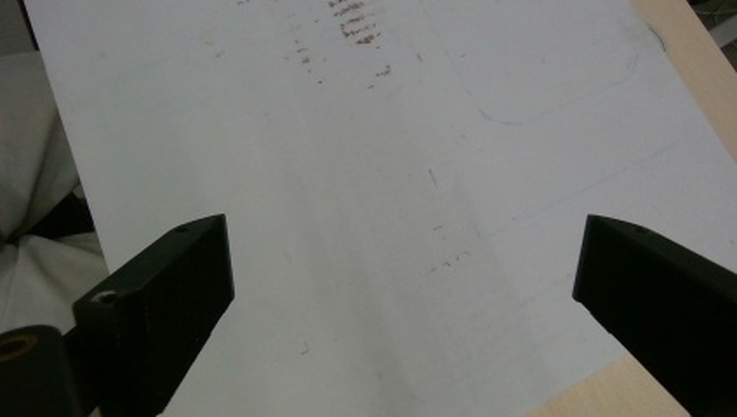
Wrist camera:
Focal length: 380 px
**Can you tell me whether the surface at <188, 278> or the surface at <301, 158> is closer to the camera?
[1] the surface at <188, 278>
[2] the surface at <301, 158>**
1

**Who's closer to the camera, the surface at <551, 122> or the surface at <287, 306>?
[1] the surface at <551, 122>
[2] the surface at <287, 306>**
2

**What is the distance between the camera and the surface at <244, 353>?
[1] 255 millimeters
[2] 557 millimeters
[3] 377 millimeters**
1

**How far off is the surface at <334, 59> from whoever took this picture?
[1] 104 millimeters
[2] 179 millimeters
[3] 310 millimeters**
3

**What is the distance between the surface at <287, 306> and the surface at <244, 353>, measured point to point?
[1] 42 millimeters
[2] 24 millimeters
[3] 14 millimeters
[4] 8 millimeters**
1

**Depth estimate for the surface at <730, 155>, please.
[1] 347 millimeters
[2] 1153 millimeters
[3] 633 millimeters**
1

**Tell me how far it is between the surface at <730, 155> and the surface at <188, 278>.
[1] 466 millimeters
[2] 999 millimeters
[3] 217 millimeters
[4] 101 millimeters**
1

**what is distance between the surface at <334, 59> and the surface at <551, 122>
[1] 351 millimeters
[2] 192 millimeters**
2

